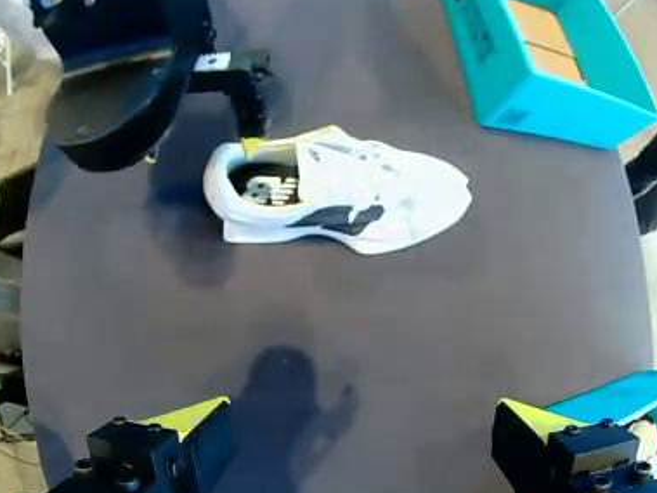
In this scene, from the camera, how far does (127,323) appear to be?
1.213ft

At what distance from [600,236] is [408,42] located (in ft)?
1.43

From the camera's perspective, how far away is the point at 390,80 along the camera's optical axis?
47.7cm

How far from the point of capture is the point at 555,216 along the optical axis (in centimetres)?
46.1

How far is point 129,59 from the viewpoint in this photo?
0.445ft

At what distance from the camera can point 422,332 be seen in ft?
1.32

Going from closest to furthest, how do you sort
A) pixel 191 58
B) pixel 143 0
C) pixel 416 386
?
1. pixel 143 0
2. pixel 191 58
3. pixel 416 386

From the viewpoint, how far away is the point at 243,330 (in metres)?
0.38

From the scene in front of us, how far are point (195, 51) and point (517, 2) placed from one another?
73.8 centimetres

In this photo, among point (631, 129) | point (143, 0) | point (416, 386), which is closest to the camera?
point (143, 0)

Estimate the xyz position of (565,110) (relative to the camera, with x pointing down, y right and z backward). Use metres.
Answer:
(-0.200, 0.326, -0.409)

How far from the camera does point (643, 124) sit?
1.311 ft

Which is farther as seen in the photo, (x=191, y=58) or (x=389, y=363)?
(x=389, y=363)

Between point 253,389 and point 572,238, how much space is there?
48.6cm

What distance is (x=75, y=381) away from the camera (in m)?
0.34

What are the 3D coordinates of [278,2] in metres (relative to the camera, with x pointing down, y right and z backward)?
(-0.396, -0.091, -0.495)

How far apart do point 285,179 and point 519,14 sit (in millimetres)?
608

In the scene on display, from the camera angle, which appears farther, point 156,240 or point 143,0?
point 156,240

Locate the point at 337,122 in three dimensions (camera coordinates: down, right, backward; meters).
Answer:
(-0.160, 0.009, -0.452)

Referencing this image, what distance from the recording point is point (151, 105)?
134 mm

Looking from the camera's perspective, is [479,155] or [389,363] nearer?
[389,363]

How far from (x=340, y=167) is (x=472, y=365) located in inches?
10.97

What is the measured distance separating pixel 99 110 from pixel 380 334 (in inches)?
13.80
